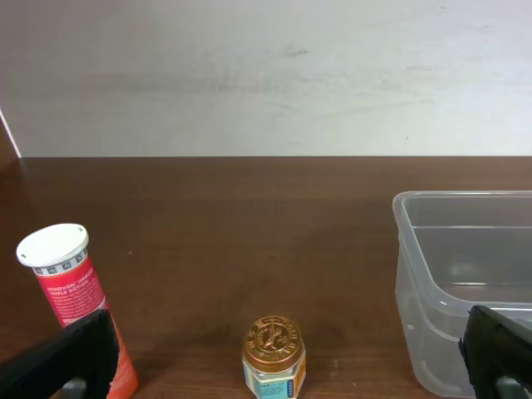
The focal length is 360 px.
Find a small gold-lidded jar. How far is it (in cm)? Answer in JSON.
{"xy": [274, 347], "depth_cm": 23.7}
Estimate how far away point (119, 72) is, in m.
0.60
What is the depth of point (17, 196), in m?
0.55
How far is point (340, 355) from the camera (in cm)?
28.9
